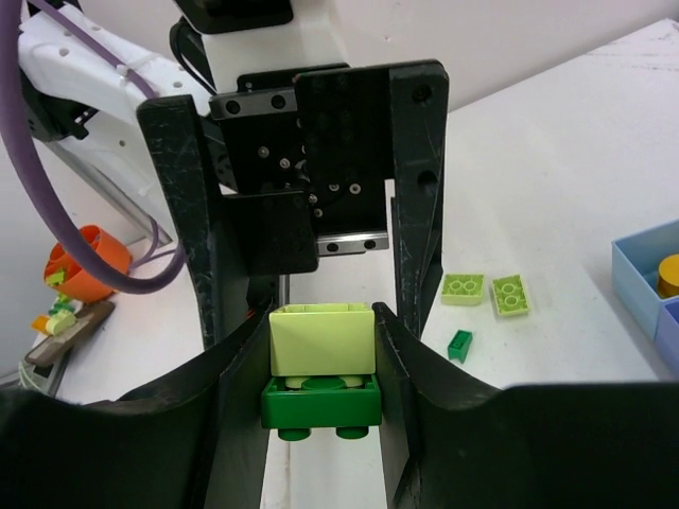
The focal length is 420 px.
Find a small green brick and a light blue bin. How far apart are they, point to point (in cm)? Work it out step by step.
Small green brick: pixel (507, 288), depth ≈ 46.3 cm
Light blue bin: pixel (640, 253), depth ≈ 39.6 cm
Offset across the image ≈ 10.9 cm
Depth offset = 46.3 − 39.6 = 6.7 cm
Distance = √(offset across the image² + depth offset²) = √(10.9² + 6.7²) = 12.8 cm
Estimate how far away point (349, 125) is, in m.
0.177
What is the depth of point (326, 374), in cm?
12.6
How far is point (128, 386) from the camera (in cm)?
65.3
